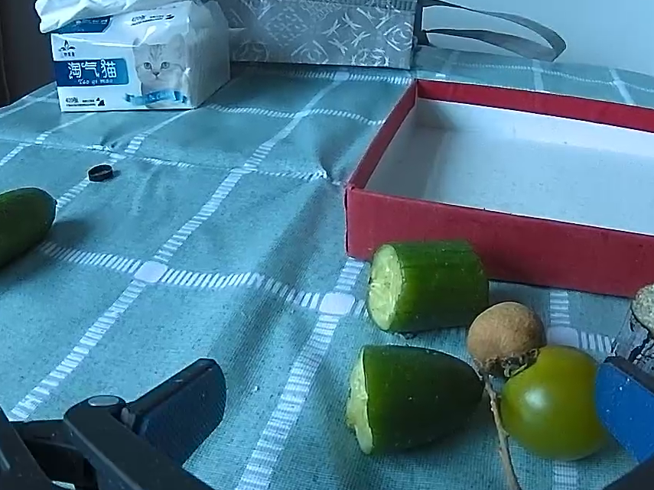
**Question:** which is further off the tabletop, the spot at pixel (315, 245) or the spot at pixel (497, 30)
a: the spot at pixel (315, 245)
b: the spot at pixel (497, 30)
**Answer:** b

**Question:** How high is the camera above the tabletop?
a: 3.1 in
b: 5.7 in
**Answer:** b

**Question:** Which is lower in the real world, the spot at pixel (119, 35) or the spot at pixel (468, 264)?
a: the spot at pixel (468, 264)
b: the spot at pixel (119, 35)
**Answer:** a

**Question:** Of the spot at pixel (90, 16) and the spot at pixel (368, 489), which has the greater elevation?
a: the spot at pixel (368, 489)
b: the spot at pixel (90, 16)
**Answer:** b

